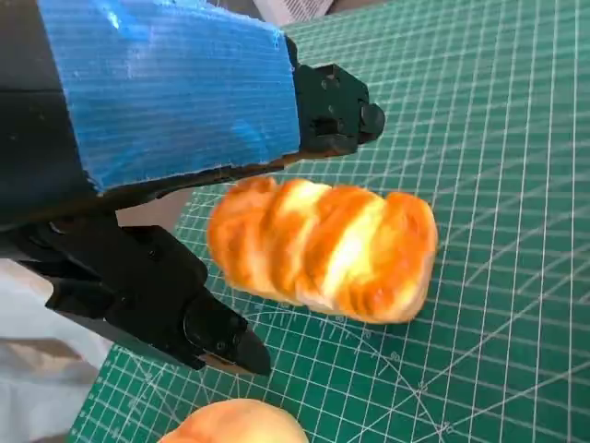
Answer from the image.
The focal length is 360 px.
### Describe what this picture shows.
A black robot gripper with blue tape on it reaches over a green gridded mat holding a golden-brown bread loaf and part of another rounded, bread-coloured item.

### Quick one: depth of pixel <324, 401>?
In this image, the depth of pixel <324, 401> is roughly 16.0cm.

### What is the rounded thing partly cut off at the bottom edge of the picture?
A smooth, light orange-brown object that looks like a bun

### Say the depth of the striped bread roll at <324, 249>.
The striped bread roll at <324, 249> appears at a camera distance of 15.0cm.

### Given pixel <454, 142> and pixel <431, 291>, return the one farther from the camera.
Comparing how far pixel <454, 142> and pixel <431, 291> are from the camera, the farther is pixel <454, 142>.

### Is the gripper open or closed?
The gripper is open.

